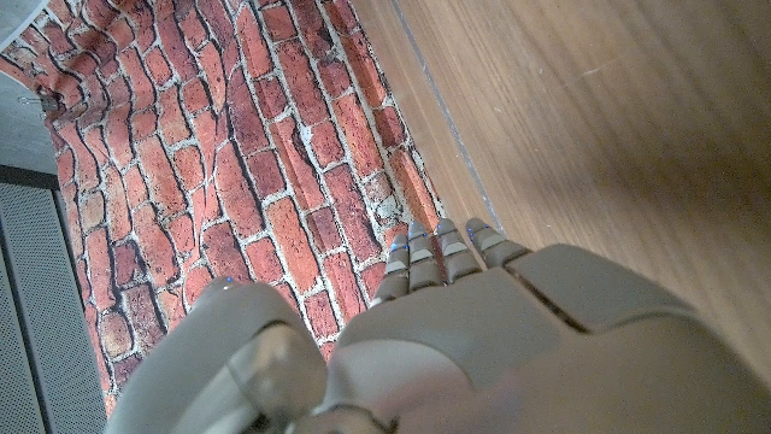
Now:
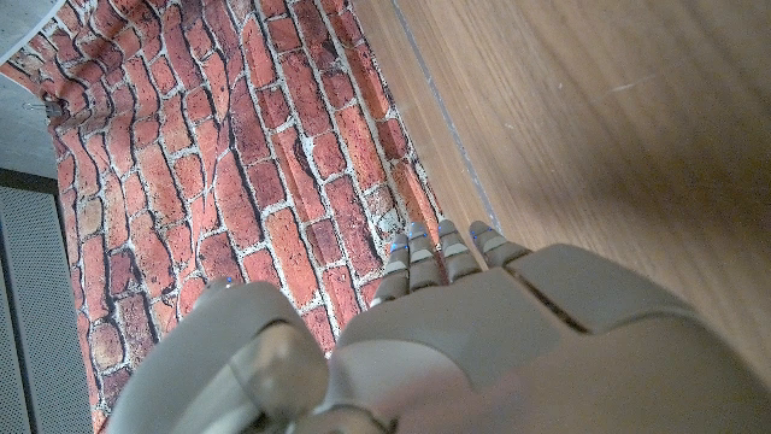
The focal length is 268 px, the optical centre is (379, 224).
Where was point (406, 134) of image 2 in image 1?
[402, 121]
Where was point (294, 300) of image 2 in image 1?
[296, 286]
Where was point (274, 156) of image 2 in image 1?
[272, 145]
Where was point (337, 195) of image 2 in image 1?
[336, 184]
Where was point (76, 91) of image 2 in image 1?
[71, 84]
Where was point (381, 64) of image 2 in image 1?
[376, 52]
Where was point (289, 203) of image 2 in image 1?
[289, 192]
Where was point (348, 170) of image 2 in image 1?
[346, 158]
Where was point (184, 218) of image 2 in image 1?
[186, 209]
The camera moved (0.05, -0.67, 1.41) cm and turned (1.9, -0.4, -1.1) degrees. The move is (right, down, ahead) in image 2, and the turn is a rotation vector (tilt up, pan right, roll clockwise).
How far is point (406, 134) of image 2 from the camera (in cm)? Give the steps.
In image 1: (402, 121)
Lens distortion: small, but non-square pixels can throw off triangulation
Depth by eye ~ 56.8 cm
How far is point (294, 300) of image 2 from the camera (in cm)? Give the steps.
In image 1: (296, 286)
Lens distortion: small
Without the rotation = (296, 286) rotated by (-1.9, 0.4, 1.1) degrees = (296, 294)
Shift in y = 294 - 300 = -6 px, too small to triangulate
Depth by eye ~ 53.5 cm
